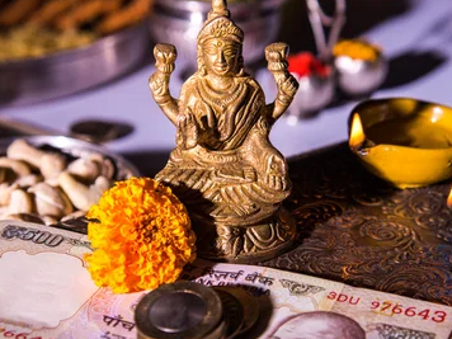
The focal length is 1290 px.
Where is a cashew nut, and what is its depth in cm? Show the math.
Location: (37, 158)
Opposite edges: (8, 146), (64, 168)
Apparent size = sqrt((64 - 8)**2 + (168 - 146)**2) = 60 px
True size ~ 2.6 cm
Distance = focal length * true size / apparent size = 1290 * 2.6 / 60 = 55.9 cm
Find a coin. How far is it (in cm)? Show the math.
Location: (180, 321)
Opposite edges: (137, 329), (222, 315)
Apparent size = sqrt((222 - 137)**2 + (329 - 315)**2) = 86 px
True size ~ 2.6 cm
Distance = focal length * true size / apparent size = 1290 * 2.6 / 86 = 39.0 cm
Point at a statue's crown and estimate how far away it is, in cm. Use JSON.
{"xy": [220, 22], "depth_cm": 42.4}
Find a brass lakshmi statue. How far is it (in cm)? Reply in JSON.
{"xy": [229, 142], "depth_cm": 44.7}
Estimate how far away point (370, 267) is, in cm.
45.2
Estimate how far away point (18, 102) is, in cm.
67.2
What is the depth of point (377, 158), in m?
0.494
